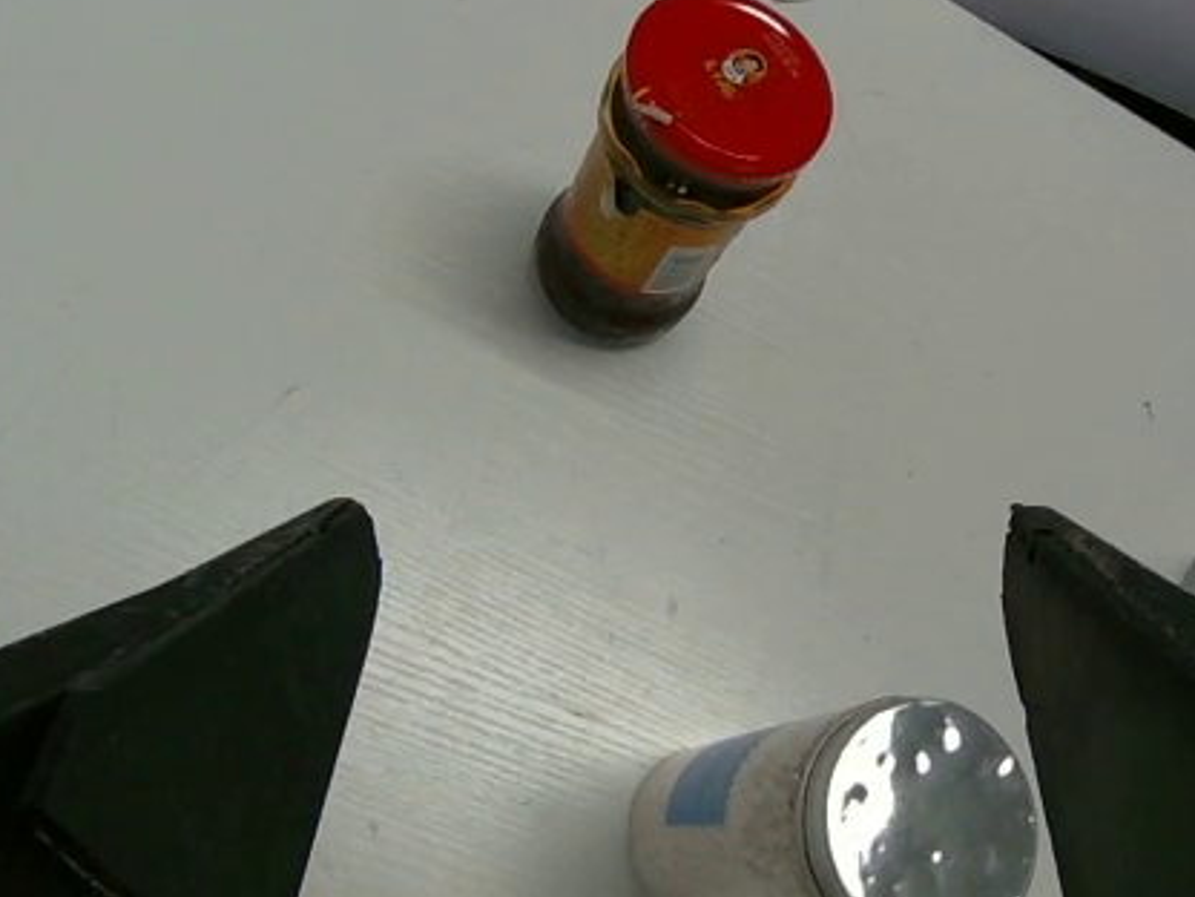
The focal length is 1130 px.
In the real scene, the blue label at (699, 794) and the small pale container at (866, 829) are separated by 3.4 inches, point to point.
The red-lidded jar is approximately 2.2 inches in width.
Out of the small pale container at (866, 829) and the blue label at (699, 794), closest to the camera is the small pale container.
